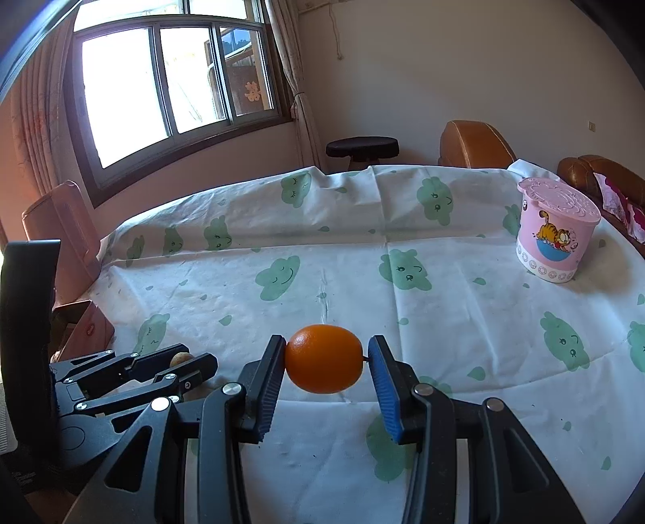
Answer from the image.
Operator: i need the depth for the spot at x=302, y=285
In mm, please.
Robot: 234 mm
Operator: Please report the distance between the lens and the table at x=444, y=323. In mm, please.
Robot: 173 mm
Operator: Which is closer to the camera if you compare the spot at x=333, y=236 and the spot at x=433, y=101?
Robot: The spot at x=333, y=236
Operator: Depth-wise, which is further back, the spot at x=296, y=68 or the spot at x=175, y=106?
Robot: The spot at x=296, y=68
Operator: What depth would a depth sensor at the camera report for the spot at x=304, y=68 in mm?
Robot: 1784 mm
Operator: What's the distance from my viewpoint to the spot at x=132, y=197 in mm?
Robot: 920 mm
